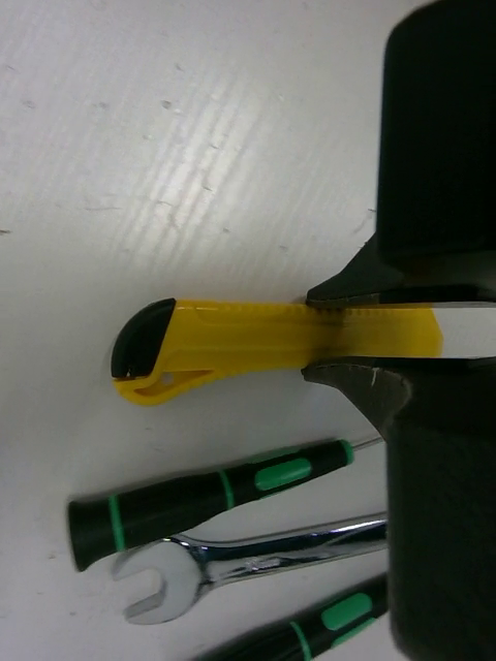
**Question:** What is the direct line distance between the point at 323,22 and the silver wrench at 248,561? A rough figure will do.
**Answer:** 203 millimeters

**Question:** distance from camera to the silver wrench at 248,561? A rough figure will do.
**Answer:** 148 millimeters

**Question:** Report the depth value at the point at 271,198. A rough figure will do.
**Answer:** 147 millimeters

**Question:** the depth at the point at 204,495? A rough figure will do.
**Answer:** 136 millimeters

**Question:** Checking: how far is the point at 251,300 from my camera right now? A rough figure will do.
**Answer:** 146 millimeters

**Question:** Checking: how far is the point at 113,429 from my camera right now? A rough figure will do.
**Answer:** 132 millimeters

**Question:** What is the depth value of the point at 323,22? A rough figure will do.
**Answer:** 151 millimeters

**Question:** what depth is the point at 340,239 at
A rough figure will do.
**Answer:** 157 millimeters

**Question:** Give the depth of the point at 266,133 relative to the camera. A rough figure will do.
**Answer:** 146 millimeters

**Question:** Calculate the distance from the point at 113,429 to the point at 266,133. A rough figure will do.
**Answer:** 116 millimeters

